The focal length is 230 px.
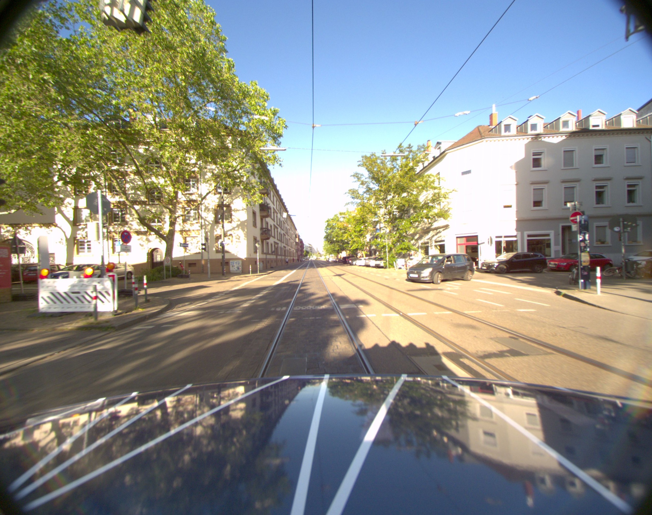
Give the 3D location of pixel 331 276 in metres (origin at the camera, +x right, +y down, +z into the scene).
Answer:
(0.39, 1.40, 19.38)

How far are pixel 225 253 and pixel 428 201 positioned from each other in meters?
21.7

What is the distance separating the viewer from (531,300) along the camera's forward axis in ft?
26.6

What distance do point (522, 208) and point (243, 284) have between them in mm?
25182

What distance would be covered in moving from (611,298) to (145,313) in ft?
49.8

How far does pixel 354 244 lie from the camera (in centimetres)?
4180

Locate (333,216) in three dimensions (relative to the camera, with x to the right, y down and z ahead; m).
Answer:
(1.45, -10.81, 57.30)

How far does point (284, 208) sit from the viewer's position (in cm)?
5989

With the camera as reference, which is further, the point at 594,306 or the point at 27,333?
the point at 594,306

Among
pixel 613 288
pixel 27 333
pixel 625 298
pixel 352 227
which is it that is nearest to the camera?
pixel 27 333

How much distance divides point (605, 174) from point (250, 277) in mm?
33477

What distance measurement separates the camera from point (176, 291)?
12.6 metres

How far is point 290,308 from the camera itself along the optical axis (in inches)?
305

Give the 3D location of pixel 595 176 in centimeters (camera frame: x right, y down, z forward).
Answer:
(2428, -759, 2077)

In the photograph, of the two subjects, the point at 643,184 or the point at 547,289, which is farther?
the point at 643,184

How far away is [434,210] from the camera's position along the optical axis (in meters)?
26.5

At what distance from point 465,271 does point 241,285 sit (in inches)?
531

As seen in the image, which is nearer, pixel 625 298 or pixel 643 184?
pixel 625 298

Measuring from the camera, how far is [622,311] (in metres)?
6.25

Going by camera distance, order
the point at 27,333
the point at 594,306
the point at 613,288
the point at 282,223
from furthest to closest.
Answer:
the point at 282,223, the point at 613,288, the point at 594,306, the point at 27,333

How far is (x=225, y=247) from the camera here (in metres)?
24.6

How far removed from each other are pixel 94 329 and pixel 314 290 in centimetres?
810

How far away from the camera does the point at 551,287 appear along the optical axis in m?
11.2
